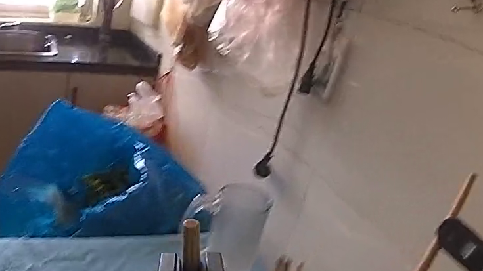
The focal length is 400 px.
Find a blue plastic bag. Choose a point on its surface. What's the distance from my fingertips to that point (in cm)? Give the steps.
Where the fingertips would meet: at (190, 266), depth ≈ 13.1 cm
Blue plastic bag: at (43, 193), depth ≈ 81.9 cm
Ahead = object depth - fingertip depth = 81.9 - 13.1 = 68.8 cm
Right of the fingertips ≈ -31.4 cm
Down from the fingertips ≈ 3.4 cm
Distance = sqrt(ahead^2 + right^2 + down^2) = sqrt(68.8^2 + (-31.4)^2 + 3.4^2) = 75.7 cm
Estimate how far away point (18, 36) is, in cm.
138.2
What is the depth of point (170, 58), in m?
1.40
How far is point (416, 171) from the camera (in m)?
0.50
